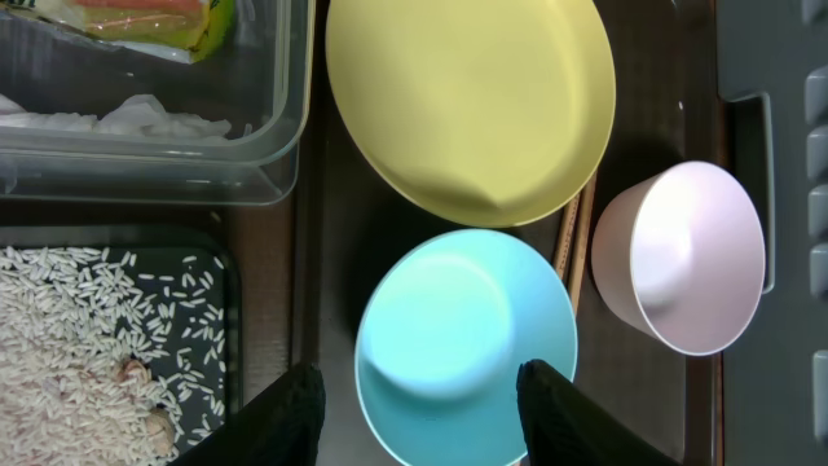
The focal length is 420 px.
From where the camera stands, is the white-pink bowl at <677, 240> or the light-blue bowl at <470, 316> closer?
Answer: The light-blue bowl is in front.
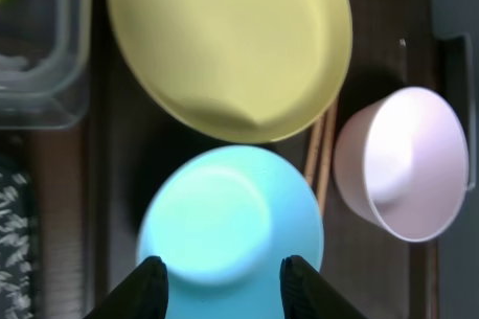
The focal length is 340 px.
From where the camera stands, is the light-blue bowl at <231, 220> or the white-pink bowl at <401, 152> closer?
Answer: The light-blue bowl is in front.
